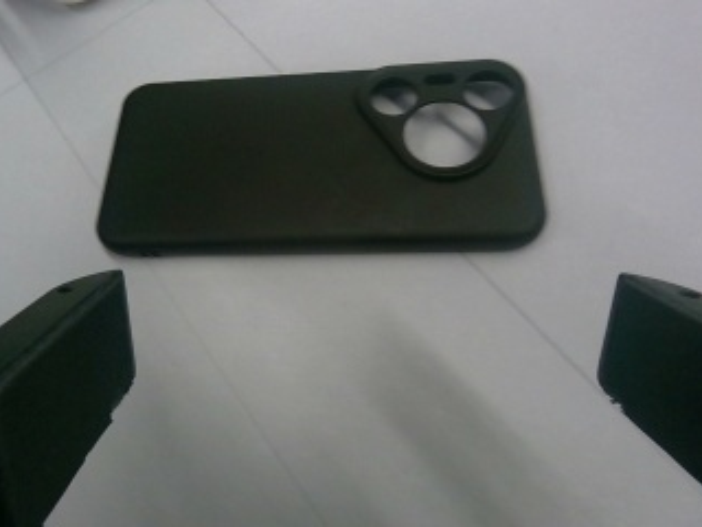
**Which one is deeper in the image, the point at (248, 106) or the point at (560, 475)?**
the point at (248, 106)

**Which one is deeper in the image, the point at (191, 369) or the point at (646, 110)?**
the point at (646, 110)

**At what distance from the camera does the case at (295, 165) appear?**
17.8 centimetres

